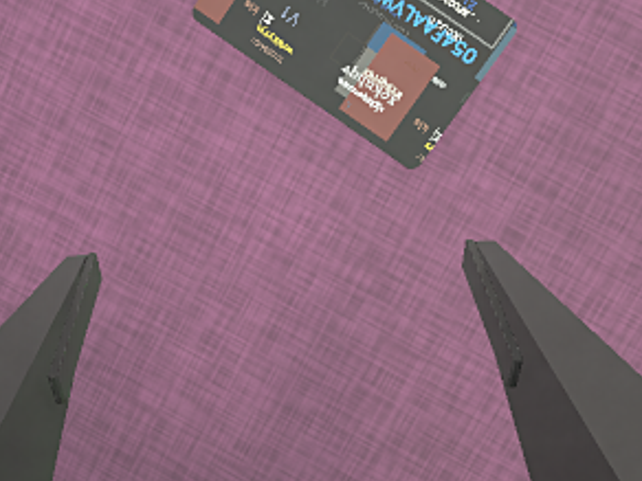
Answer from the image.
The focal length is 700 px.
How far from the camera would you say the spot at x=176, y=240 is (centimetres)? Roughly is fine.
22

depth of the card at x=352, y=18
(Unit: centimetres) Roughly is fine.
21

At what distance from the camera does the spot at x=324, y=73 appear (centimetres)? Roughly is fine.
22

